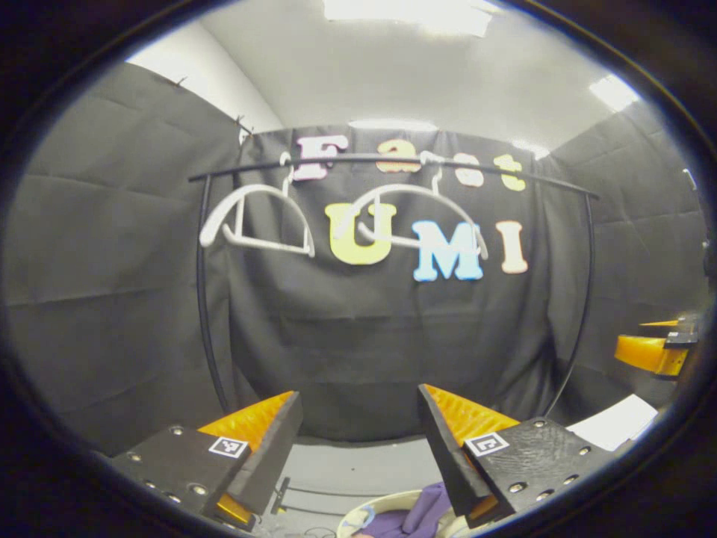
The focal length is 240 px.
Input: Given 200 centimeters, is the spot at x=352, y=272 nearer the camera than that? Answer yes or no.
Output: yes
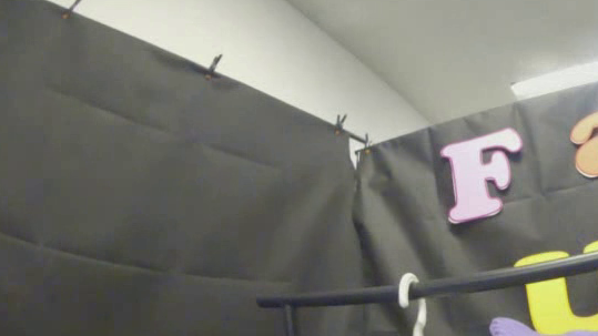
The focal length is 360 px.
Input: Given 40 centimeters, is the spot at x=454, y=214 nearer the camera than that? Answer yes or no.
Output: no
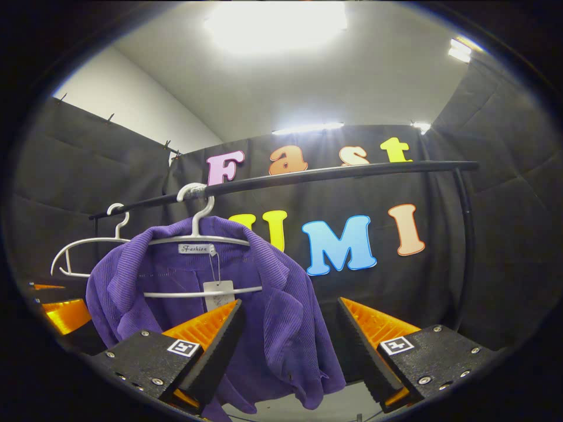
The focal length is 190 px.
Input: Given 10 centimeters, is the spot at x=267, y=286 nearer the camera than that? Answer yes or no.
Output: no
